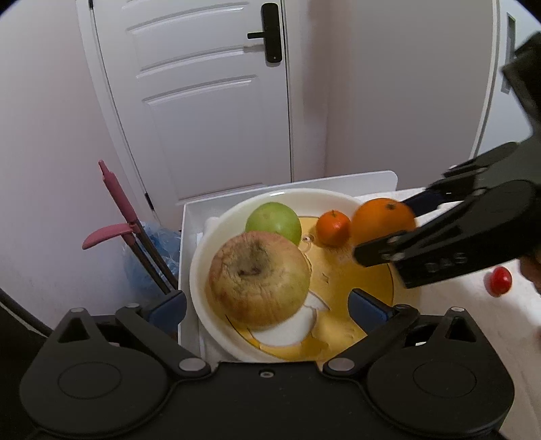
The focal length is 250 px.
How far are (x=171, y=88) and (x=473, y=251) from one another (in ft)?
3.616

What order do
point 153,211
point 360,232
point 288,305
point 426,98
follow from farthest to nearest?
point 153,211 → point 426,98 → point 360,232 → point 288,305

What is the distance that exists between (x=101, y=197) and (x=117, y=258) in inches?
10.04

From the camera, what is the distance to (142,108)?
88.4 cm

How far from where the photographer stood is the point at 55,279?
0.493 metres

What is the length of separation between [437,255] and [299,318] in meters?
0.131

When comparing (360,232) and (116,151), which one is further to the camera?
(116,151)

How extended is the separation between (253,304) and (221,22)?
1.043m

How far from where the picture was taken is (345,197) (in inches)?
10.31

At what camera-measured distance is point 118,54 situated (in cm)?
68.6

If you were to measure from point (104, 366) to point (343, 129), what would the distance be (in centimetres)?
110.9

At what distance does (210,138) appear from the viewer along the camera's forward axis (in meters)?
1.061

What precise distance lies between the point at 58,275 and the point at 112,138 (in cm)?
69.4

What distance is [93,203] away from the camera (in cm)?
75.6

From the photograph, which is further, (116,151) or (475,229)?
(116,151)

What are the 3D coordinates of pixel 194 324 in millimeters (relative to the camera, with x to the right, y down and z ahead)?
(-54, 66, 174)

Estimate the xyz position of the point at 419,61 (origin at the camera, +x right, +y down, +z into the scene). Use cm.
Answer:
(37.6, -42.8, 42.9)

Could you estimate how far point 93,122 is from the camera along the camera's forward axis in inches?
29.89

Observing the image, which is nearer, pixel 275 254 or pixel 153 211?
pixel 275 254

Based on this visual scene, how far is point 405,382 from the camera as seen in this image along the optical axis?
4.9 cm

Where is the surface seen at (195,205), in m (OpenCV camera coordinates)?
(-0.079, -0.032, 0.267)

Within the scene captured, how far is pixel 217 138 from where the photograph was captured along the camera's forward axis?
107.0 cm

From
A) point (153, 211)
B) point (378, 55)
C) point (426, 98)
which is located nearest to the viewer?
point (426, 98)
